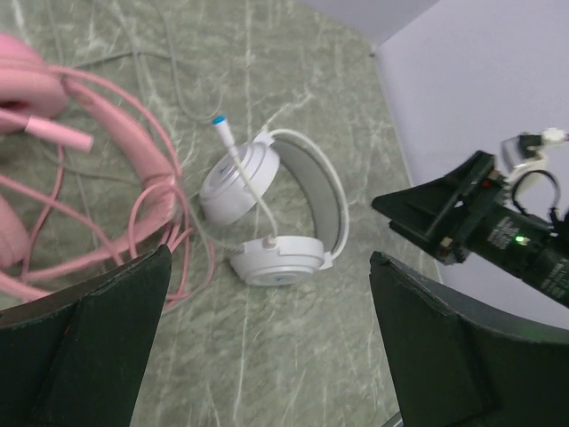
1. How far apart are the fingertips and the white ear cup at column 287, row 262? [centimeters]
approx. 18.1 centimeters
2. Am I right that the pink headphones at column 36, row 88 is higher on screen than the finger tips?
yes
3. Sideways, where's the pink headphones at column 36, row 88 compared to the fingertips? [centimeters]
left 16.0 centimeters
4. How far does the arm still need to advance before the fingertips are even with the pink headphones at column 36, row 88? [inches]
approx. 5.0 inches
